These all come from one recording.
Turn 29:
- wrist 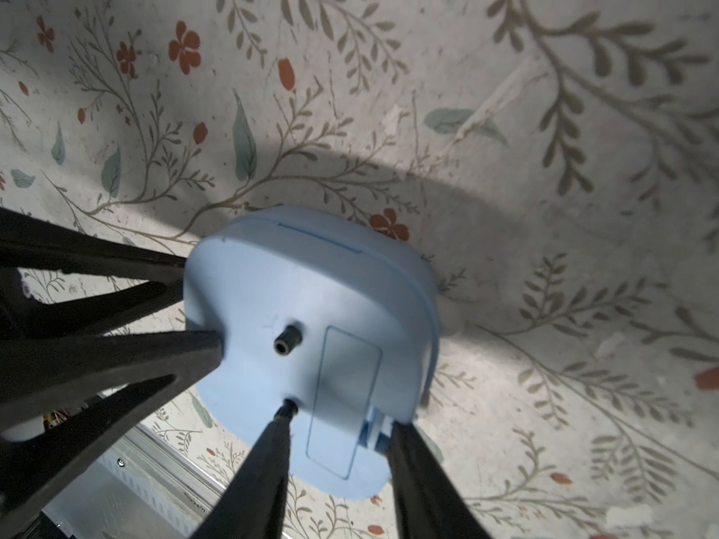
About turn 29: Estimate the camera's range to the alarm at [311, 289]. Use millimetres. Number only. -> 84
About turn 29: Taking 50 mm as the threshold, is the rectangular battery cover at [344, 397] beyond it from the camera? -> yes
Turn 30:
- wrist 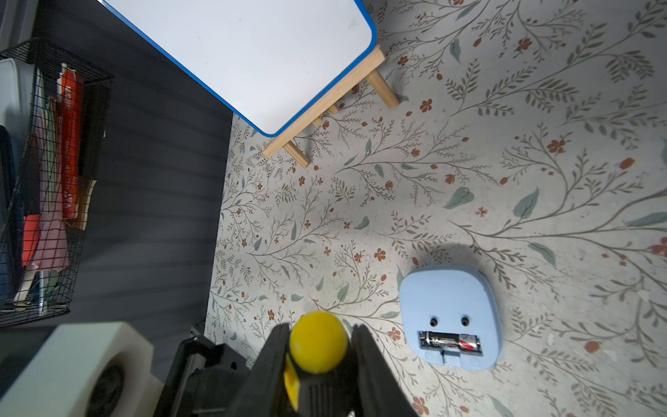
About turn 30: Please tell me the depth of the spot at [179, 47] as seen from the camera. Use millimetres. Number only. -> 273
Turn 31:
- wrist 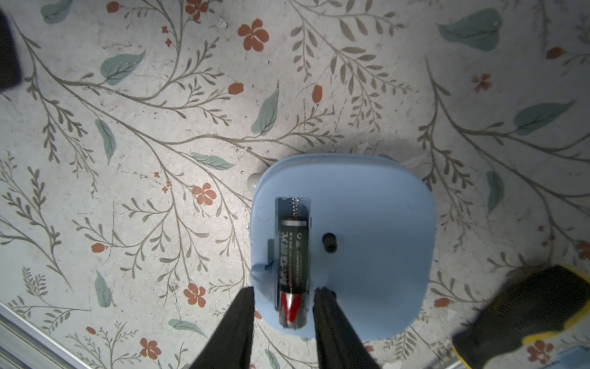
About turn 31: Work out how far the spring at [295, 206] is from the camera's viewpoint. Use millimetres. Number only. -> 99
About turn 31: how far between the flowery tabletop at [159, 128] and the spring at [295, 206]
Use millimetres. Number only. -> 101
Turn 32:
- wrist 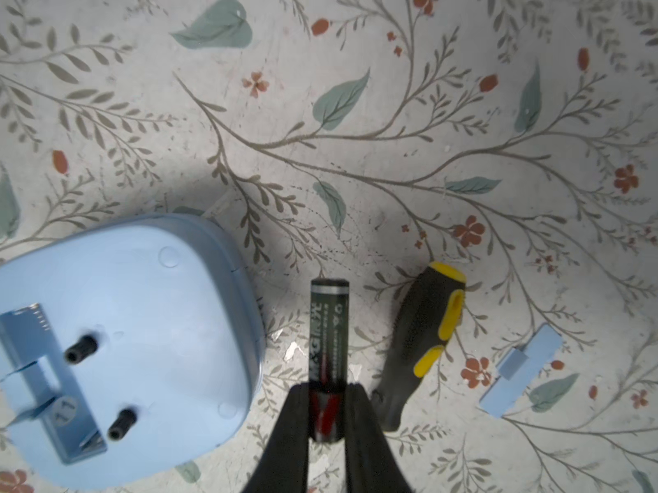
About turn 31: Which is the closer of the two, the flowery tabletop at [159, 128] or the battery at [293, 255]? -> battery
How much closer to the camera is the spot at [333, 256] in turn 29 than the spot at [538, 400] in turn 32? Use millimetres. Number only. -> 80
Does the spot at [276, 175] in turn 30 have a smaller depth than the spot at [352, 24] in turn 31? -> no
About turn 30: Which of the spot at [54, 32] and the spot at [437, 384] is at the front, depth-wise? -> spot at [437, 384]
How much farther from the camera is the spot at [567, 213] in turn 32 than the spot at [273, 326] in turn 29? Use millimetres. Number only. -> 55
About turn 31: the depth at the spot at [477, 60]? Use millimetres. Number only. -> 116
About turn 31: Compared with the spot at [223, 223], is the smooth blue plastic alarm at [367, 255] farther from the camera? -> no
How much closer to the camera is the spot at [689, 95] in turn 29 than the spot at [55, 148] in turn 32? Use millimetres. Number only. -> 49
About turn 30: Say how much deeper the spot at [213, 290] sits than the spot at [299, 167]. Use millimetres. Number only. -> 132
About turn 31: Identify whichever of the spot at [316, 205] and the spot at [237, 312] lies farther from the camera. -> spot at [316, 205]
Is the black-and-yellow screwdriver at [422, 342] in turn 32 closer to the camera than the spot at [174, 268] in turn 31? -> yes
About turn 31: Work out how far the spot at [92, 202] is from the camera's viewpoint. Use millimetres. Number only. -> 144
